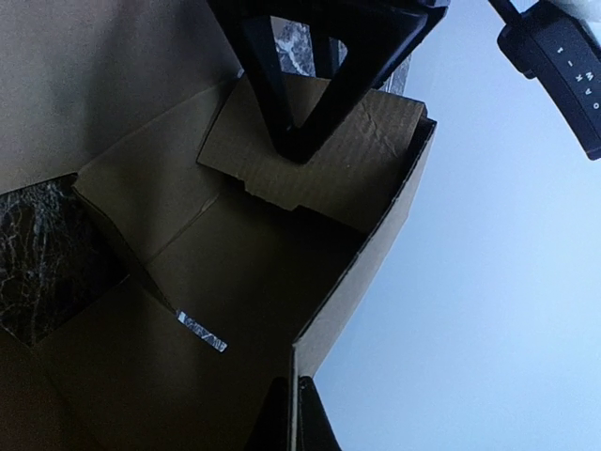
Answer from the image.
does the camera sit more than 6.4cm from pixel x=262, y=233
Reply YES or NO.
YES
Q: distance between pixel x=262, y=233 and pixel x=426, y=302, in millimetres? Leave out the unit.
436
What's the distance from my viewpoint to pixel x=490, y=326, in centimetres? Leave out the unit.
45.1
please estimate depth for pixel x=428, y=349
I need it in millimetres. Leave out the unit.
498
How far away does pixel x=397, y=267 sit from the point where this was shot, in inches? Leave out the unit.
20.5
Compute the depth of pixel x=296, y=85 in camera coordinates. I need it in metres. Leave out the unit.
0.133
